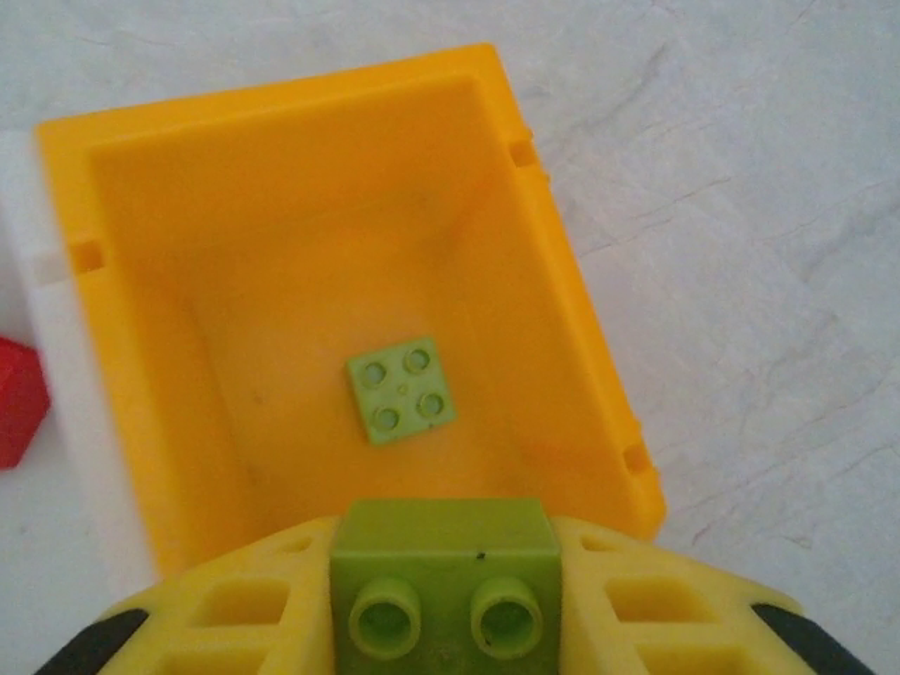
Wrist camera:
forward distance from fingertips along the approach axis to the open orange-yellow bin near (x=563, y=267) (cm)	7.5
the open orange-yellow bin horizontal offset from tool tip (cm; count right as positive)	+3.2
wrist image vertical delta from the tool axis to the lime green brick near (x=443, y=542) (cm; use signs: + is up)	+1.2
estimated depth of the lime green brick (cm)	7.8
